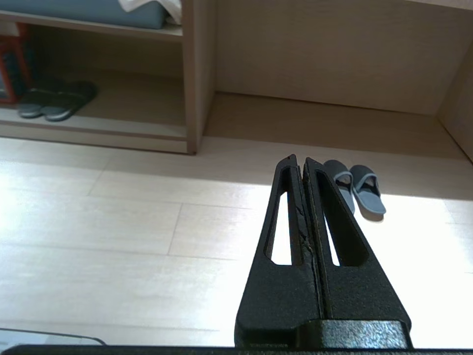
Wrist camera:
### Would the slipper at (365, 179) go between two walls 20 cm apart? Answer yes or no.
yes

